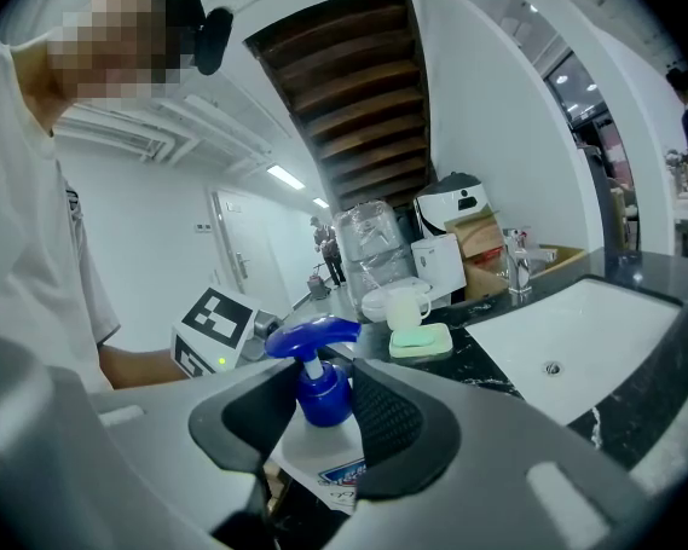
> is the spot at pixel column 308, row 236 closer than 2 m to the camera
nope
> Looking at this photo, what's the depth of the spot at pixel column 235, row 256?
approx. 1.97 m
> Estimate depth: the spot at pixel column 359, row 132.
approx. 1.57 m
> Which is further into the scene, the spot at pixel column 266, row 169 or the spot at pixel column 440, row 317?
the spot at pixel column 266, row 169
> what is distance of the spot at pixel column 212, row 169 to the camera
approx. 1.82 m
> does the camera sit more than 0.1 m from the spot at pixel column 458, row 376
yep
